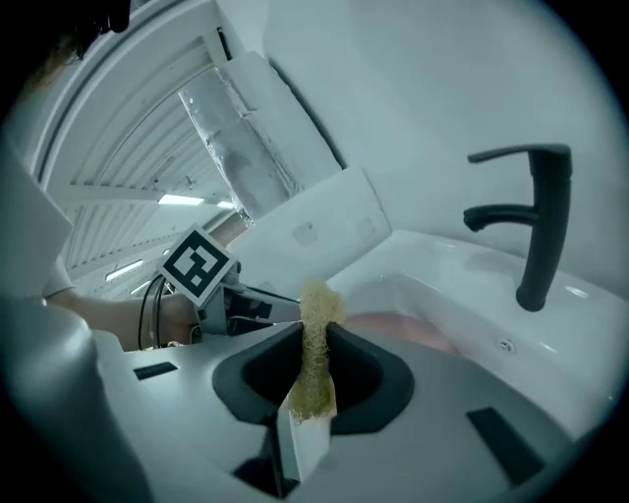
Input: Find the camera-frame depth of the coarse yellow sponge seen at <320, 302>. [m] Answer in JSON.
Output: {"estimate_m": 0.109}
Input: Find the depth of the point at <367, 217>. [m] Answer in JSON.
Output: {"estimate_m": 0.444}
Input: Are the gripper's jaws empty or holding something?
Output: Holding something
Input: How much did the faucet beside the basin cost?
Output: The photo can't tell us what the faucet cost.
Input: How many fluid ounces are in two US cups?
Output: Two US cups contain 16 US fluid ounces.
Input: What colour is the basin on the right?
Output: White
